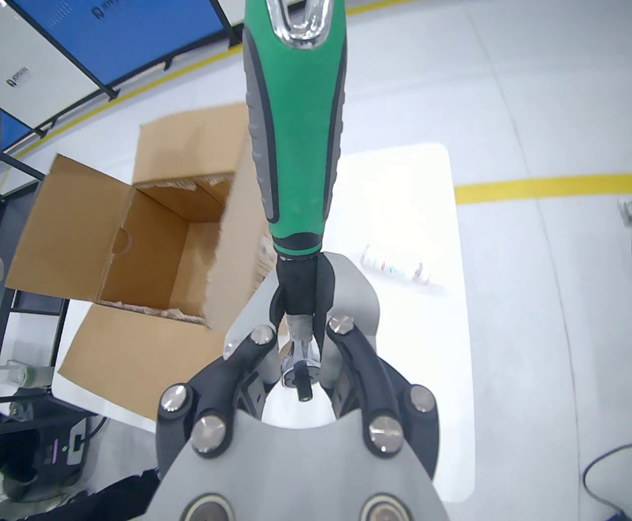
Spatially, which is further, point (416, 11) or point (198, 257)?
point (416, 11)

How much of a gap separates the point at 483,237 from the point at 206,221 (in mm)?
983

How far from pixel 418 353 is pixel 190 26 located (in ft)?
8.946

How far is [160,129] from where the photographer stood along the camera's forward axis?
16.51 inches

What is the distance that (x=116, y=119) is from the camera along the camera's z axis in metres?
2.084

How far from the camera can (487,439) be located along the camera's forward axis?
72.4cm

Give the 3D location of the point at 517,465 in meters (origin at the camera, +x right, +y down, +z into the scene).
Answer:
(0.651, 0.633, 0.679)

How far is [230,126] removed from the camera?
1.219 ft

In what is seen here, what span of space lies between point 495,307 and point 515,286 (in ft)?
0.349

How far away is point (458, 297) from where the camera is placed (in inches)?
14.52

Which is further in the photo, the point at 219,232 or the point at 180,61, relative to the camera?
the point at 180,61

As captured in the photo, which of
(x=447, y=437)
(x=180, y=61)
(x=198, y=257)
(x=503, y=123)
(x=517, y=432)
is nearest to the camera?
(x=447, y=437)

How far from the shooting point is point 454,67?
1.217m

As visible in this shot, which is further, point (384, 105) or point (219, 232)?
point (384, 105)

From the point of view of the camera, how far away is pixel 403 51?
135.7cm

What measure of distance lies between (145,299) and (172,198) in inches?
8.13

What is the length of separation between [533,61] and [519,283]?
4.105ft

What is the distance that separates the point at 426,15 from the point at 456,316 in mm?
2063

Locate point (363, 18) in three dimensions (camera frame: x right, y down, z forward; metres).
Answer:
(0.382, -1.733, 1.544)

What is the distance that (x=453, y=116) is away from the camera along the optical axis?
3.740 feet

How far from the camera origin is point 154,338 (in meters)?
0.319

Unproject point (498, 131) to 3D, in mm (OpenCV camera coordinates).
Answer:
(894, -618, 1049)

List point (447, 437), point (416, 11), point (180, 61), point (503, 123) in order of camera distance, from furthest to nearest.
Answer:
point (180, 61) → point (416, 11) → point (503, 123) → point (447, 437)
